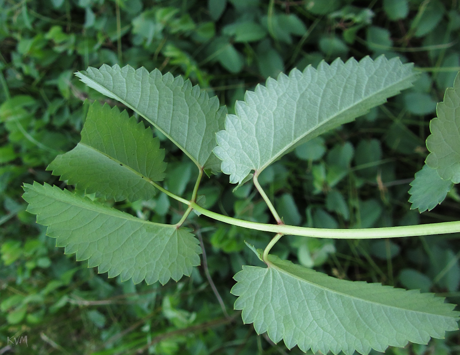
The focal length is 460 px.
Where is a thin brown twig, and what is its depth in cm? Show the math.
Position in the image: (208, 275)
Endpoints: (196, 230), (226, 317)
Apparent span = √((226 − 196)² + (317 − 230)²) = 92 px
Physical span ≈ 3.0 cm
Depth = focal length × physical span / apparent span = 460 × 3.0 / 92 = 15.0 cm
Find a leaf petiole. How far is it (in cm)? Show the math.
Position in the image: (266, 199)
Endpoints: (254, 173), (280, 223)
Apparent span = √((280 − 254)² + (223 − 173)²) = 56 px
Physical span ≈ 1.1 cm
Depth = focal length × physical span / apparent span = 460 × 1.1 / 56 = 9.0 cm
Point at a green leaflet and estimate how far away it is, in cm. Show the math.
Position in the image: (304, 110)
Endpoints: (215, 152), (410, 64)
Apparent span = √((410 − 215)² + (152 − 64)²) = 214 px
Physical span ≈ 4.0 cm
Depth = focal length × physical span / apparent span = 460 × 4.0 / 214 = 8.6 cm
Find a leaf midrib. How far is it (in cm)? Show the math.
Position in the image: (348, 295)
Endpoints: (267, 269), (449, 316)
Apparent span = √((449 − 267)² + (316 − 269)²) = 188 px
Physical span ≈ 3.5 cm
Depth = focal length × physical span / apparent span = 460 × 3.5 / 188 = 8.6 cm
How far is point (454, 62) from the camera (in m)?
0.14
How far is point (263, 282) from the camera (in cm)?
8.6
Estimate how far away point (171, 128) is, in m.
0.09
